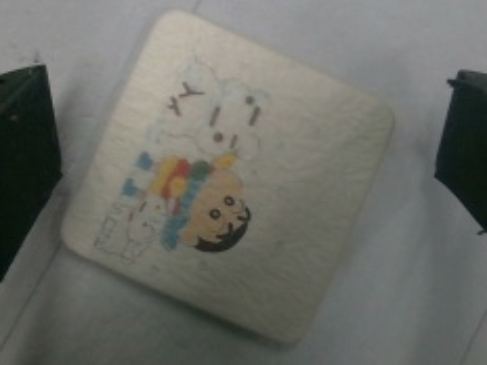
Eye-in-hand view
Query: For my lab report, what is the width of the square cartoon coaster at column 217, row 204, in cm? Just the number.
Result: 5.7
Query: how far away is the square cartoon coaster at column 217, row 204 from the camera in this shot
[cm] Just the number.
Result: 9.7
